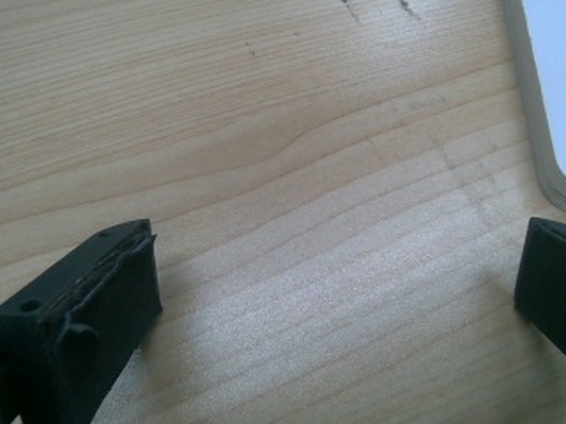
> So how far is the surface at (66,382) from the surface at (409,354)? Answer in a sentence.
In the real scene, the surface at (66,382) and the surface at (409,354) are separated by 7.2 centimetres, point to point.
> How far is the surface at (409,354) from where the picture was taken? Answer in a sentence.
In camera coordinates, the surface at (409,354) has a depth of 9.2 centimetres.
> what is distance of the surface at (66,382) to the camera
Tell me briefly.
The surface at (66,382) is at a depth of 6.0 centimetres.
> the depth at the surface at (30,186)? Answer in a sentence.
The camera sees the surface at (30,186) at a depth of 11.9 centimetres.
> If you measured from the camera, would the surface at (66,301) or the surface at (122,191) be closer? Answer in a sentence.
Of the surface at (66,301) and the surface at (122,191), the one in front from the camera's view is the surface at (66,301).
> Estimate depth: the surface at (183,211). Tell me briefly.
The surface at (183,211) is at a depth of 11.2 centimetres.
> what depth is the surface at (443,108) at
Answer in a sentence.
Relative to the camera, the surface at (443,108) sits at a depth of 12.4 centimetres.
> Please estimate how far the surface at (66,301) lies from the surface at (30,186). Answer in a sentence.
Measured in 3D, the distance from the surface at (66,301) to the surface at (30,186) is 7.5 centimetres.
